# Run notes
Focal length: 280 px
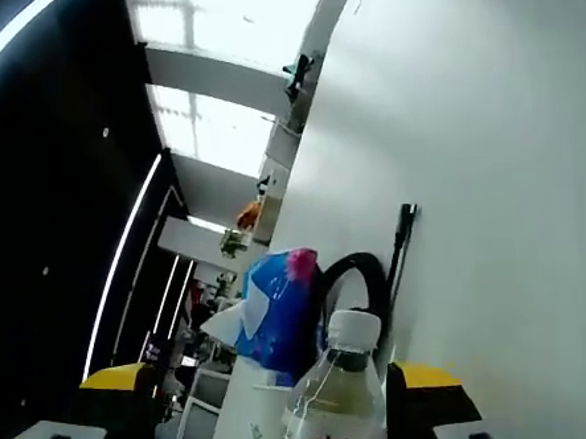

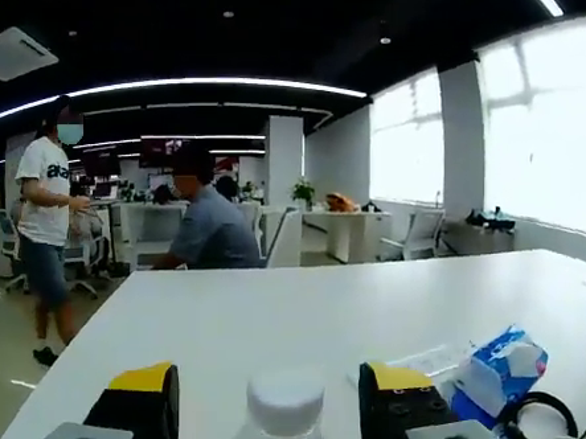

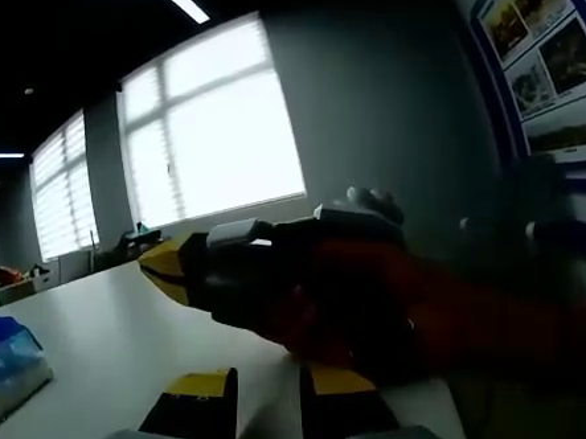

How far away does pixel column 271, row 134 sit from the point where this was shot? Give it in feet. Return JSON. {"estimate_ft": 7.0}
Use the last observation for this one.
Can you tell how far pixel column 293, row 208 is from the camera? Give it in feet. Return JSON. {"estimate_ft": 6.8}
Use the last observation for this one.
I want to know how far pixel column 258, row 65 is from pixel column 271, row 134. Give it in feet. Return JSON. {"estimate_ft": 2.1}
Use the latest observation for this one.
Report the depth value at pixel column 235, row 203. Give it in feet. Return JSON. {"estimate_ft": 7.3}
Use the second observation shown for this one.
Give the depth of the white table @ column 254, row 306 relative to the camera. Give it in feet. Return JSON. {"estimate_ft": 2.0}
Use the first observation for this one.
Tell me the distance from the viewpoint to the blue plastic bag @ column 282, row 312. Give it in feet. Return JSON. {"estimate_ft": 0.9}
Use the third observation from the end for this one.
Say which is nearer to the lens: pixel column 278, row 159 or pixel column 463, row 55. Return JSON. {"estimate": "pixel column 463, row 55"}
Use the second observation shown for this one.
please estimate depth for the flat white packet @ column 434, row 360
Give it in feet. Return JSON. {"estimate_ft": 1.2}
